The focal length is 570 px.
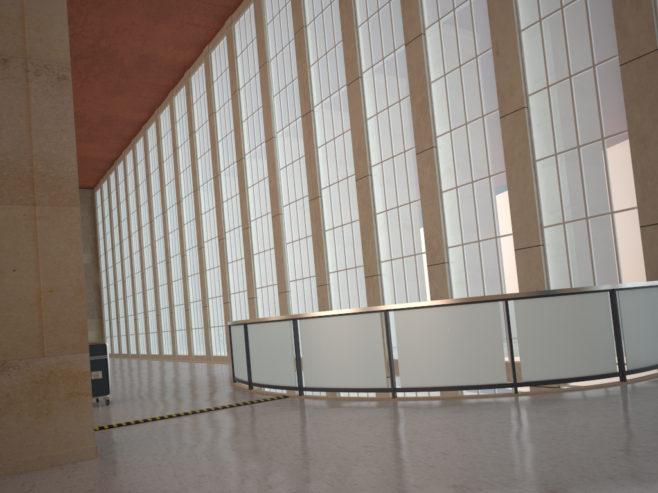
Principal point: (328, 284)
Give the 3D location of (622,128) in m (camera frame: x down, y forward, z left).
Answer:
(-3.38, 12.34, -6.36)

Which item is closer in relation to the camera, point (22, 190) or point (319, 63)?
point (22, 190)

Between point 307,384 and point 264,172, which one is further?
point 264,172

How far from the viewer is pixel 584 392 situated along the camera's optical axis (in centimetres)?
953

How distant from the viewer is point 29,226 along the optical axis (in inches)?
304

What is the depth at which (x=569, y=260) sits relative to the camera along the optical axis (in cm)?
1353

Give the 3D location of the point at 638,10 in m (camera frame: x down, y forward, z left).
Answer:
(-5.67, 11.80, -6.42)

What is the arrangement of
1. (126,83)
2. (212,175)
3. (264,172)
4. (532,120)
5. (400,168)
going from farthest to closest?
(126,83) → (212,175) → (264,172) → (400,168) → (532,120)

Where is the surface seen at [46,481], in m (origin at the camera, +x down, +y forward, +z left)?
(2.35, 6.77, 3.36)

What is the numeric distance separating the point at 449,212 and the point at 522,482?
1245 cm

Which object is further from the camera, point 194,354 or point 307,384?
point 194,354

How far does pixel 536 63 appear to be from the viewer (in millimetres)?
14068

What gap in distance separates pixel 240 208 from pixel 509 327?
21.3 meters

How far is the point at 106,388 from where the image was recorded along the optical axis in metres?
13.8

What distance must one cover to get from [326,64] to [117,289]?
37793 mm

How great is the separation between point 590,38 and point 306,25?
519 inches

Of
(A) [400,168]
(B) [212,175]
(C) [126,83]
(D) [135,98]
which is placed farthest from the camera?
(D) [135,98]

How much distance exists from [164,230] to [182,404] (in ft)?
94.5

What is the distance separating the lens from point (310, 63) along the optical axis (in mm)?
22895

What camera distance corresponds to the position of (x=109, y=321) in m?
56.0

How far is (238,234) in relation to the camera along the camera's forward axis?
1166 inches

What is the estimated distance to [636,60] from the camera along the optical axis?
39.0ft

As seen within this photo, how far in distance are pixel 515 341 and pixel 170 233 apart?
29.2 meters
